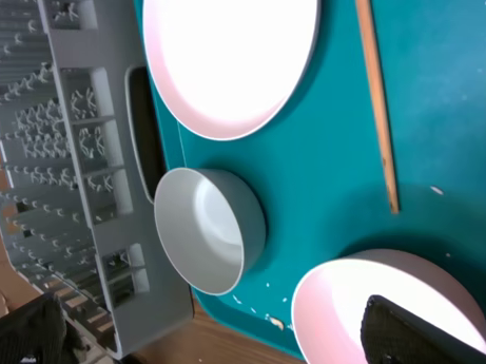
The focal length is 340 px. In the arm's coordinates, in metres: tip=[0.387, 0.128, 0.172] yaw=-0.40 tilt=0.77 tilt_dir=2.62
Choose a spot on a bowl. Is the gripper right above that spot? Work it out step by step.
Bowl: pixel (210, 221)
Where the gripper would land: (406, 176)
Error right in the picture ≈ -0.172 m
Error up in the picture ≈ -0.087 m
Picture right, in the arm's axes = (cos(yaw), sin(yaw)) = (cos(-0.40), sin(-0.40)) = (0.921, -0.389)
Picture up, in the arm's axes = (-sin(yaw), cos(yaw)) = (0.389, 0.921)
Move = error right × picture right + error up × picture up = -0.172 × (0.921, -0.389) + (-0.087) × (0.389, 0.921) = (-0.192, -0.013) m
New position = tip + move = (0.387, 0.128) + (-0.192, -0.013) = (0.195, 0.115) m
Length of the move = √((-0.192)² + (-0.013)²) = 0.192 m
Lined up (within 0.02 m)? 0.192 ≥ 0.02, so no
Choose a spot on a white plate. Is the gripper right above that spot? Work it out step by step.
White plate: pixel (229, 45)
Where the gripper would land: (406, 176)
Error right in the picture ≈ -0.150 m
Error up in the picture ≈ 0.080 m
Picture right, in the arm's axes = (cos(yaw), sin(yaw)) = (cos(-0.40), sin(-0.40)) = (0.921, -0.389)
Picture up, in the arm's axes = (-sin(yaw), cos(yaw)) = (0.389, 0.921)
Move = error right × picture right + error up × picture up = -0.150 × (0.921, -0.389) + 0.080 × (0.389, 0.921) = (-0.107, 0.132) m
New position = tip + move = (0.387, 0.128) + (-0.107, 0.132) = (0.280, 0.260) m
Length of the move = √((-0.107)² + 0.132²) = 0.170 m
Lined up (within 0.02 m)? 0.170 ≥ 0.02, so no
